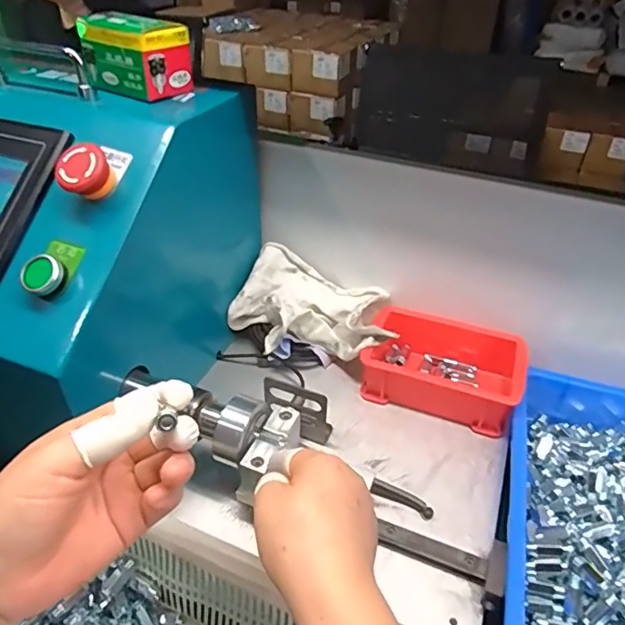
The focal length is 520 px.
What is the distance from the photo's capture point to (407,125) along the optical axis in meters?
2.220

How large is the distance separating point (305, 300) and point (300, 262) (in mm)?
46

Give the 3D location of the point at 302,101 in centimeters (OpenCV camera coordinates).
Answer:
(-3.9, -86.4, 213.1)

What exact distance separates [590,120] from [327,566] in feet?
8.163

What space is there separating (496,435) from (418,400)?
7.8 centimetres

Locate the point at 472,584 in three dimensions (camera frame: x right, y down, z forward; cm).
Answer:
(11.7, 19.9, 38.1)

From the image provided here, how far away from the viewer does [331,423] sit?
0.497 m

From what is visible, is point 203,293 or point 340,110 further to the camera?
point 340,110

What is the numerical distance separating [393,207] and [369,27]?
2.312 m

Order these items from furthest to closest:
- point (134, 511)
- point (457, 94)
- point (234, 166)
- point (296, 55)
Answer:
point (457, 94)
point (296, 55)
point (234, 166)
point (134, 511)

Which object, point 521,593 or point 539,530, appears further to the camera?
point 539,530

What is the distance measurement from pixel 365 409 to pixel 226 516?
0.550ft

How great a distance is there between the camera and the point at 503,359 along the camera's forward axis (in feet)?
1.769

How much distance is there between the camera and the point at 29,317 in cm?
37.3

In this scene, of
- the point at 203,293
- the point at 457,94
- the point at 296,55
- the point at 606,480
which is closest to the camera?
the point at 606,480

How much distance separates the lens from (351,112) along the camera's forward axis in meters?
2.113

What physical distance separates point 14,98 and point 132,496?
37.1 centimetres

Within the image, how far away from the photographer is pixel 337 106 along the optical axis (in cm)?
210.7

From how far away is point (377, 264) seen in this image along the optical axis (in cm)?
56.6

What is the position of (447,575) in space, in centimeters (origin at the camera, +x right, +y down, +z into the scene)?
(10.0, 19.6, 38.8)

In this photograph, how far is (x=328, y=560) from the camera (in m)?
0.255

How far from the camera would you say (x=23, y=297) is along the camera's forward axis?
376 mm

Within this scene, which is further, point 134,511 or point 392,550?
point 392,550
